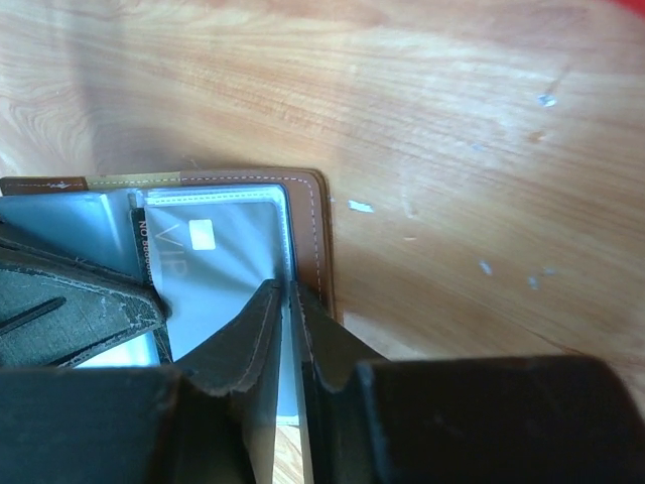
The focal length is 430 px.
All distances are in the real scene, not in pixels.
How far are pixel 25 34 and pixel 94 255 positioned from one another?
0.17 m

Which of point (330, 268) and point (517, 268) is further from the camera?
point (330, 268)

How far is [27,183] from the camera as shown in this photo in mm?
171

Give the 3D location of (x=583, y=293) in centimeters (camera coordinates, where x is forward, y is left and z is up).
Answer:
(9.7, -5.6, -1.1)

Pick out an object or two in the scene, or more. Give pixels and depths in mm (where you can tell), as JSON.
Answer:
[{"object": "chip", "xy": [208, 243], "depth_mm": 152}, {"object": "clear sleeve", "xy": [236, 250]}]

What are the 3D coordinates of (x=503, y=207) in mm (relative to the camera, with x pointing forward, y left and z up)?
(102, -41, 8)

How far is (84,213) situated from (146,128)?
0.05 m

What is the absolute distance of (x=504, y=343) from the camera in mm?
112

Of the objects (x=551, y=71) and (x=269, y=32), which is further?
(x=269, y=32)

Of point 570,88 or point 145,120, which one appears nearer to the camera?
point 570,88

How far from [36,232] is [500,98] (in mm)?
168

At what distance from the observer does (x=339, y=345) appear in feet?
0.29

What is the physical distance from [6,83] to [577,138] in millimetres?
344

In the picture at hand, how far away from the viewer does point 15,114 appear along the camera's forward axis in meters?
0.29

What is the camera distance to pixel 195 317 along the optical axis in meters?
0.16

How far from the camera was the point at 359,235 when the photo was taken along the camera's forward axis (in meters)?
0.13

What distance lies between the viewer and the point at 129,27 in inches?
6.73

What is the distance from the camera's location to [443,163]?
0.352 ft
